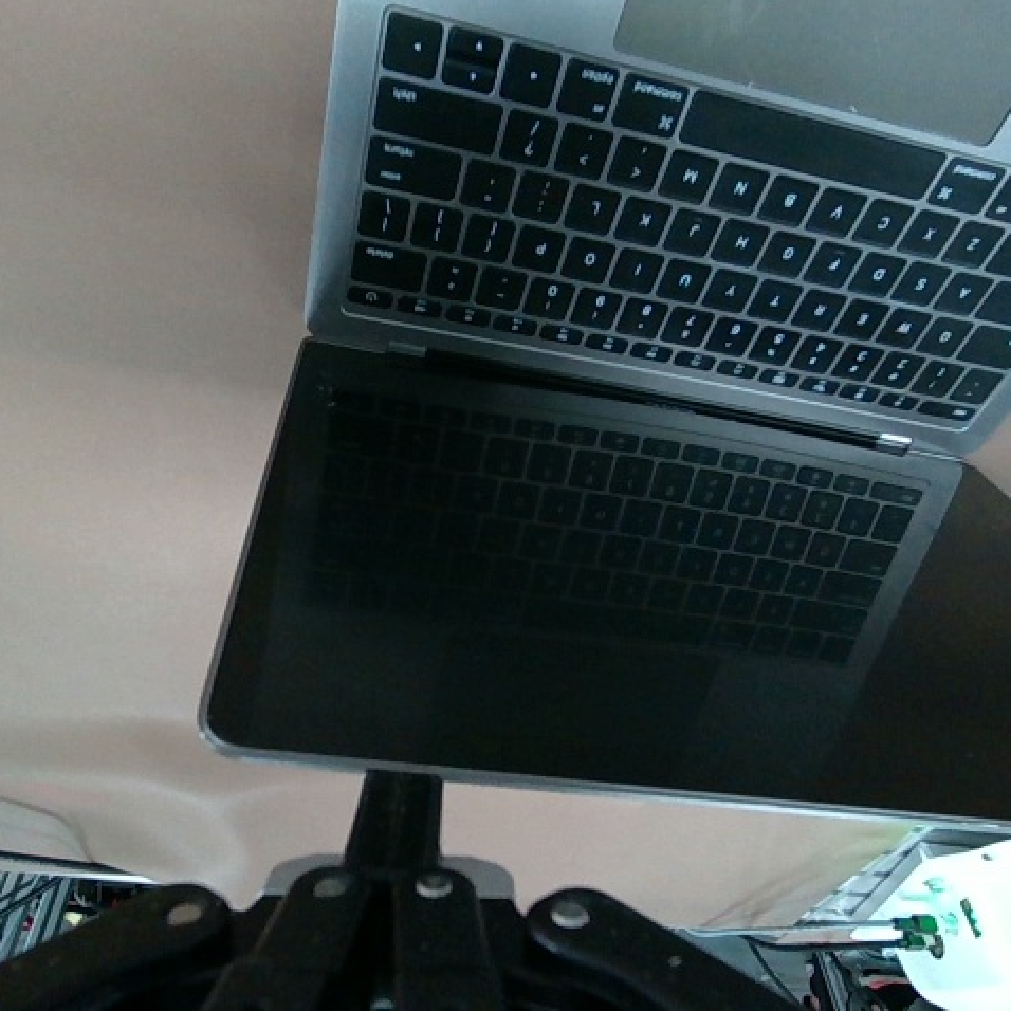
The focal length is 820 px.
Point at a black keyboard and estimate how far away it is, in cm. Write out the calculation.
Location: (557, 197)
Edge pixels: (701, 375), (758, 106)
Span in pixels = √((758 - 701)² + (375 - 106)²) = 275 px
Physical span ≈ 10.1 cm
Distance from the camera = focal length · physical span / span in pixels = 820 · 10.1 / 275 = 30.1 cm
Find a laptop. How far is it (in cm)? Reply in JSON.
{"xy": [684, 286], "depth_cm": 30.7}
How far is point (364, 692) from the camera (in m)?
0.172
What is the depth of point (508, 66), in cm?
25.5
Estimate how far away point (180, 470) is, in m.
0.369
